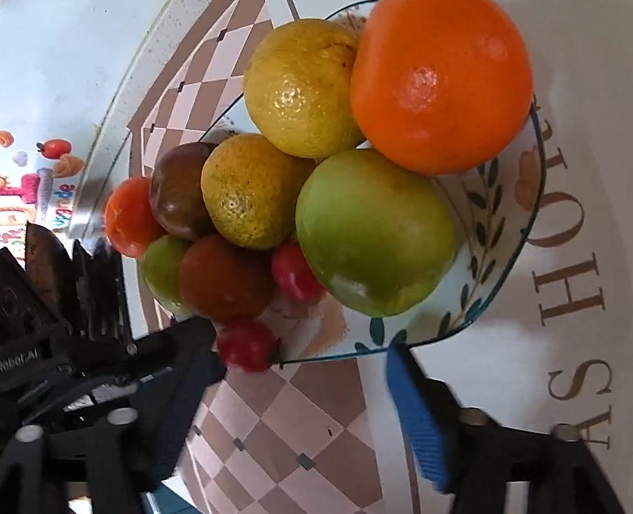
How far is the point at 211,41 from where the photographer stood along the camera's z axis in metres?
0.275

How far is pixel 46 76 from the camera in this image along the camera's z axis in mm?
278

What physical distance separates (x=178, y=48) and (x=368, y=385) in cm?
39.2

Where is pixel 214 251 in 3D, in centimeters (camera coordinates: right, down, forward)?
(-5.3, -0.3, 17.3)

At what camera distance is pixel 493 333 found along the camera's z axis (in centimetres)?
12.7

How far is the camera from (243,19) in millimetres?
239

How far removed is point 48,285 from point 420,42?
532mm

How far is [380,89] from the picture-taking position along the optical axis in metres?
0.083

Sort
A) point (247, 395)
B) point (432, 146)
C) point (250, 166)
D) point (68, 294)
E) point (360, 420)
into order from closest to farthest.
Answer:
point (432, 146), point (250, 166), point (360, 420), point (247, 395), point (68, 294)

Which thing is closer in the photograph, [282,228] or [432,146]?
[432,146]

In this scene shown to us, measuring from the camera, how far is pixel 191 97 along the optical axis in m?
0.298

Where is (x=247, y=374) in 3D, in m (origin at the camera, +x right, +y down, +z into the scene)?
(-0.051, 0.089, 0.244)

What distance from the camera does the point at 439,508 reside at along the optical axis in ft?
0.449

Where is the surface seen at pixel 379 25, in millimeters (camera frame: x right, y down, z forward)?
(18, -63, 77)

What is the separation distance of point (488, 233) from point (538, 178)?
30 millimetres

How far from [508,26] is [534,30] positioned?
7.1 cm

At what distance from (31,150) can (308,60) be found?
547 millimetres

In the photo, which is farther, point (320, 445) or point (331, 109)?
point (320, 445)

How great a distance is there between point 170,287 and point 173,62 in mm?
287

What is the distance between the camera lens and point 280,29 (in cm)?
11.6

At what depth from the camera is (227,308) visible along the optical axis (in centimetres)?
17.2

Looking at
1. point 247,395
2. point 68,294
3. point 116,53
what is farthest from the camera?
point 68,294

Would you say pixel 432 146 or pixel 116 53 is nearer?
pixel 432 146
